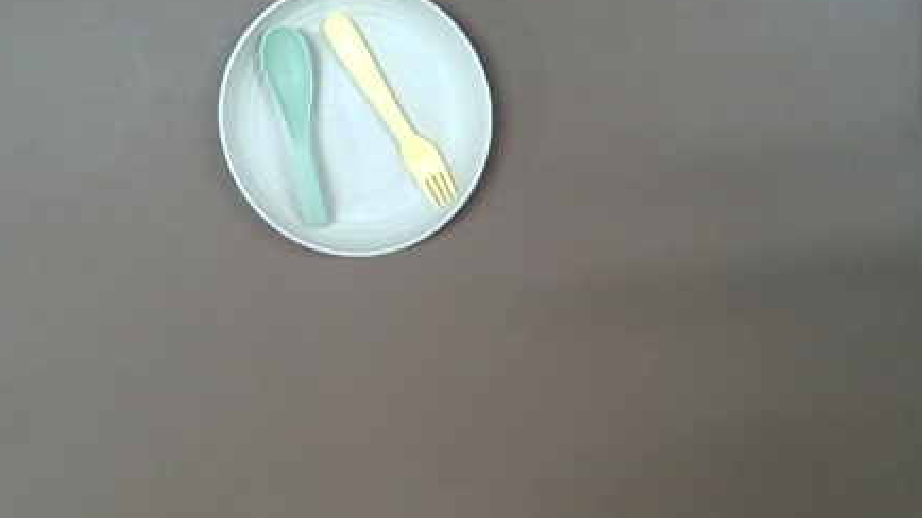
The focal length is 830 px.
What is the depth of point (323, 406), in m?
0.671
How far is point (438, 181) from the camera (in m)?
0.619
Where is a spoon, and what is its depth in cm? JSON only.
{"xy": [300, 117], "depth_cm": 61.3}
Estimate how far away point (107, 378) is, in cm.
67.1
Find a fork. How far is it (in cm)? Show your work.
Location: (389, 109)
Edge pixels: (333, 16), (447, 200)
Span in the image = √((447 - 333)² + (200 - 16)²) = 216 px
Physical span ≈ 15.8 cm
Distance from the camera = focal length · physical span / span in the image = 830 · 15.8 / 216 = 60.7 cm
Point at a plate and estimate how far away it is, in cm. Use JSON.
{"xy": [389, 219], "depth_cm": 63.4}
